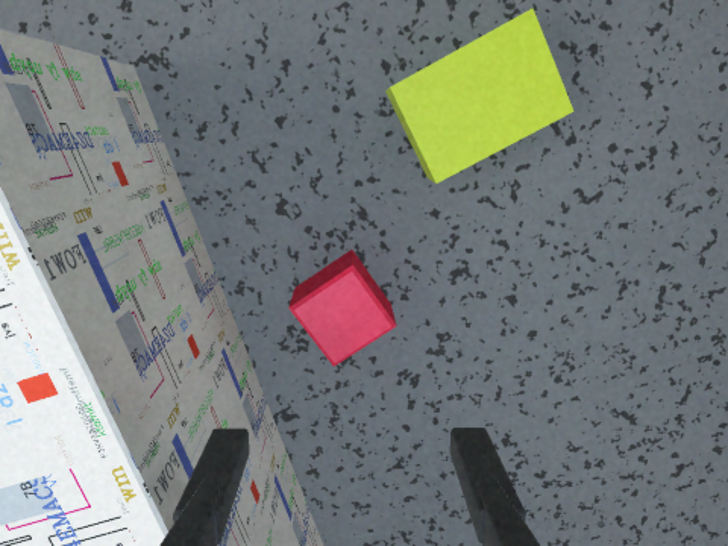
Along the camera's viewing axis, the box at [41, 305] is ten centimetres out.
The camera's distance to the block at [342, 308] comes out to seventeen centimetres.
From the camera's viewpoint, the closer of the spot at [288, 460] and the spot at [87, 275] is the spot at [87, 275].
